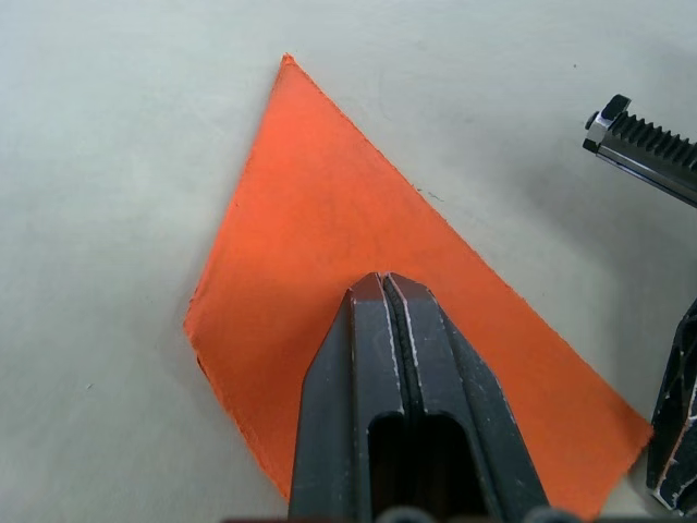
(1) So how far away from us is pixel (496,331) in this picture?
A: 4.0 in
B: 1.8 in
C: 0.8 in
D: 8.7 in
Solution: A
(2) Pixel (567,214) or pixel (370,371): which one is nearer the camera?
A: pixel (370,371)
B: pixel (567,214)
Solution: A
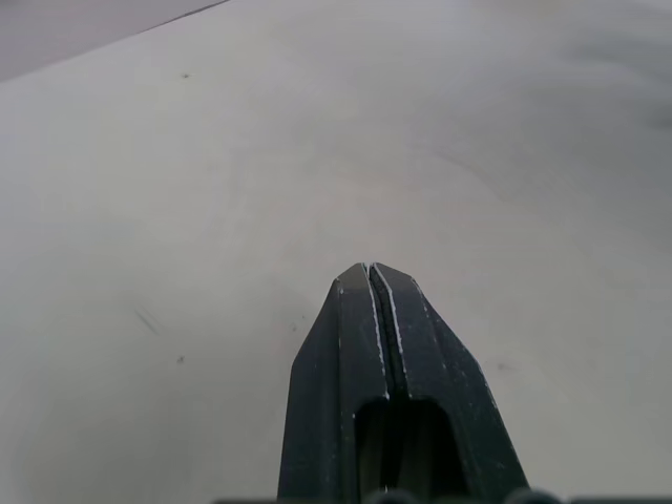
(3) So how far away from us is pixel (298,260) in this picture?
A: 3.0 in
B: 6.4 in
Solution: B
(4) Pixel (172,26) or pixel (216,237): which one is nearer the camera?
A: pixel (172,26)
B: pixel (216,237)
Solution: B
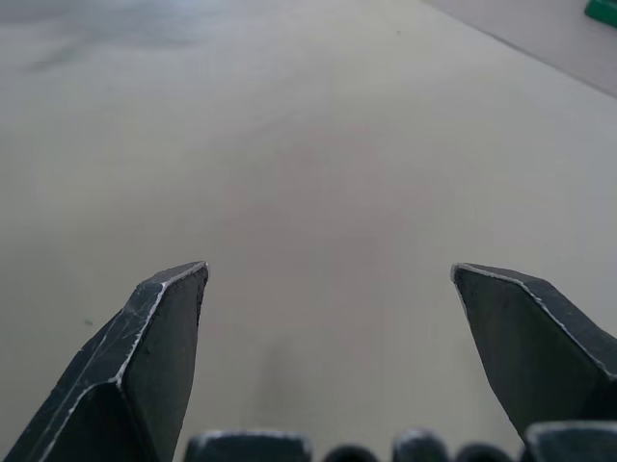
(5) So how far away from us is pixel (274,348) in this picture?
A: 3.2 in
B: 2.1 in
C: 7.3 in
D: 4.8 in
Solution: D
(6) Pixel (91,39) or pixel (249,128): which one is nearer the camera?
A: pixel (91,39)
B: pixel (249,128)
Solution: B
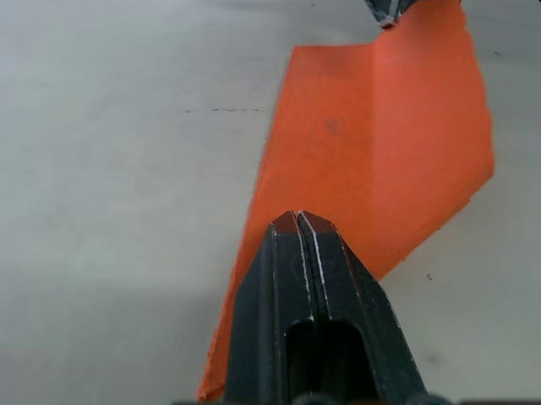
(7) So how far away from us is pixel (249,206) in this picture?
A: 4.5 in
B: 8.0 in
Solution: A
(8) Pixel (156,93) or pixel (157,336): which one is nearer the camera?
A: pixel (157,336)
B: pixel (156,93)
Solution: A
